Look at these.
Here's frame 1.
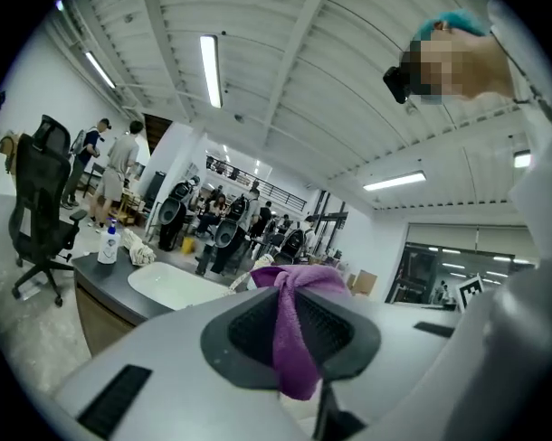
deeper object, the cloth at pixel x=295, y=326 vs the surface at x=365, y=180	the surface at x=365, y=180
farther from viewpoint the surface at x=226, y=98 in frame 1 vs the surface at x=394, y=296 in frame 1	the surface at x=394, y=296 in frame 1
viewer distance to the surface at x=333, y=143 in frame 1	2.09 m
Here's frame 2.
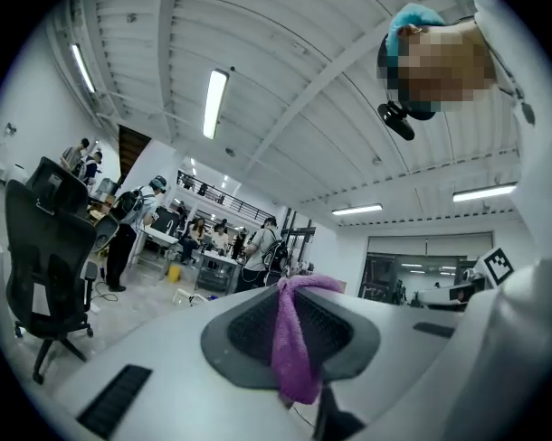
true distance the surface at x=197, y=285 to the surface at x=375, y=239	4.95 m
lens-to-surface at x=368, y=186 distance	2.28 m
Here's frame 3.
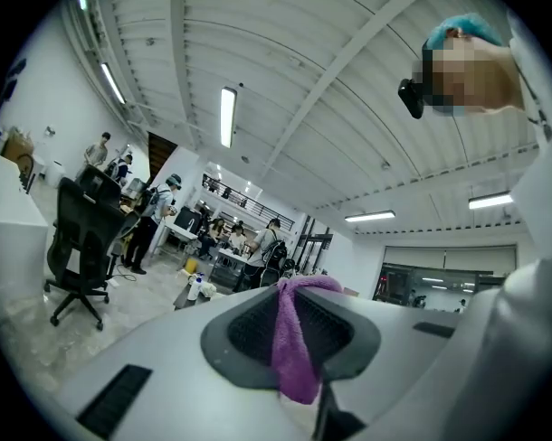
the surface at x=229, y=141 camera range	2.08 m
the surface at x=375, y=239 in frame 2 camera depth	3.69 m
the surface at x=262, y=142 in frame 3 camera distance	2.28 m
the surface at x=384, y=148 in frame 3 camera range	1.36 m
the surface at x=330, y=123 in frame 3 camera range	1.43 m
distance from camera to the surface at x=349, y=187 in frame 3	2.45 m
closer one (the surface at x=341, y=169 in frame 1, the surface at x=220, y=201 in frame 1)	the surface at x=341, y=169 in frame 1
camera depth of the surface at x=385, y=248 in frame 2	3.34 m
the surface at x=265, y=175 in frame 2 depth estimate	3.20 m
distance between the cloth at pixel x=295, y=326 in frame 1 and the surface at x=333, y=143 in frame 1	2.65 m
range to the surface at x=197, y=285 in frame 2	2.51 m
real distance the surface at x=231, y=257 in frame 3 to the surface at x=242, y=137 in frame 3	2.49 m
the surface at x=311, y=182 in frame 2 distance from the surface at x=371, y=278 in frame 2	3.37 m
